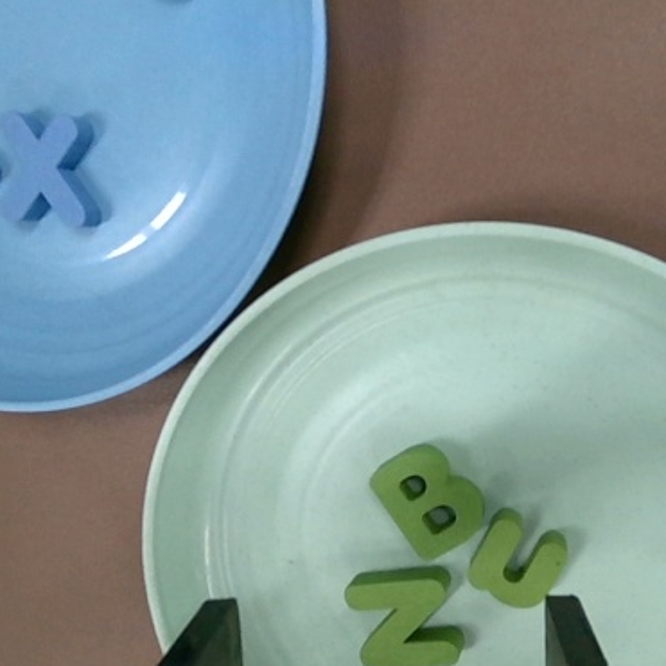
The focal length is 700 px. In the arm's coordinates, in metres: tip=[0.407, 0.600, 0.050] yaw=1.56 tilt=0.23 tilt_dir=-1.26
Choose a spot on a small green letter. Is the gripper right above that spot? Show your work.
Small green letter: pixel (519, 587)
Where the gripper would land: (428, 549)
Gap right in the image ~ 0.026 m
Gap up in the image ~ -0.010 m
Image right, in the arm's axes = (cos(yaw), sin(yaw)) = (cos(1.56), sin(1.56)) = (0.011, 1.000)
Image up, in the arm's axes = (-sin(yaw), cos(yaw)) = (-1.000, 0.011)
Move = gap right * image right + gap up * image up = 0.026 * (0.011, 1.000) + (-0.010) * (-1.000, 0.011) = (0.010, 0.026) m
New position = tip + move = (0.407, 0.600) + (0.010, 0.026) = (0.417, 0.626) m
Length of the move = sqrt(0.010**2 + 0.026**2) = 0.028 m
Lined up (within 0.02 m)? 0.028 >= 0.02, so no
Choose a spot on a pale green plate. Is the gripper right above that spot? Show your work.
Pale green plate: pixel (611, 401)
Where the gripper would land: (428, 549)
Gap right in the image ~ 0.051 m
Gap up in the image ~ 0.044 m
Image right, in the arm's axes = (cos(yaw), sin(yaw)) = (cos(1.56), sin(1.56)) = (0.011, 1.000)
Image up, in the arm's axes = (-sin(yaw), cos(yaw)) = (-1.000, 0.011)
Move = gap right * image right + gap up * image up = 0.051 * (0.011, 1.000) + 0.044 * (-1.000, 0.011) = (-0.043, 0.051) m
New position = tip + move = (0.407, 0.600) + (-0.043, 0.051) = (0.364, 0.651) m
Length of the move = sqrt((-0.043)**2 + 0.051**2) = 0.067 m
Lined up (within 0.02 m)? 0.067 >= 0.02, so no
